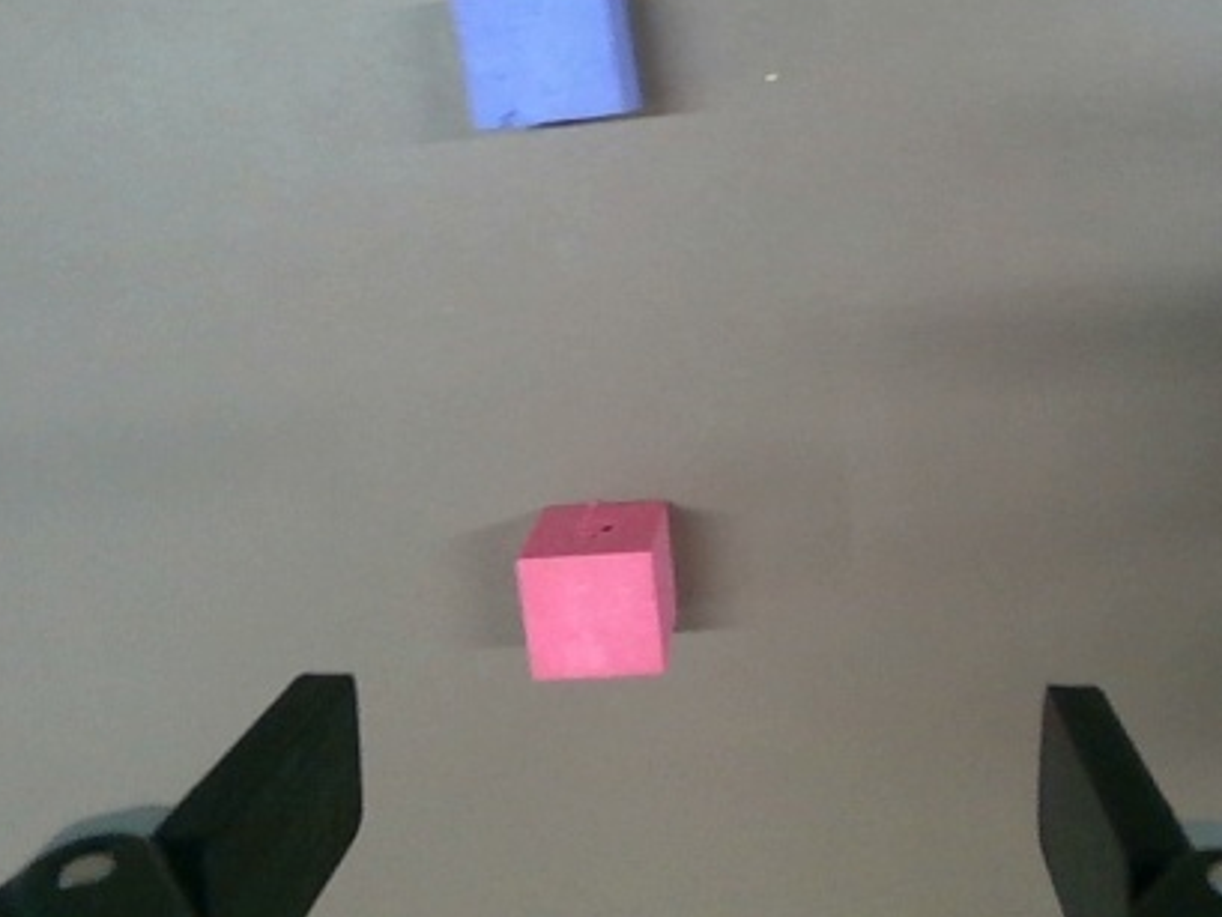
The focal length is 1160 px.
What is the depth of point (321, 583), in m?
0.571
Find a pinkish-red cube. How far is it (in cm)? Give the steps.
Position in the image: (599, 589)
Edge pixels: (596, 503), (596, 679)
Size in the image = 679 − 503 = 176 px
Actual size ≈ 8.1 cm
Distance from the camera = focal length × actual size / size in the image = 1160 × 8.1 / 176 = 53.4 cm
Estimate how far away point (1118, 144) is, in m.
0.522
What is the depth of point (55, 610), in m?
0.574
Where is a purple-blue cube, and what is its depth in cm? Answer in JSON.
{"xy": [542, 49], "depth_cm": 45.7}
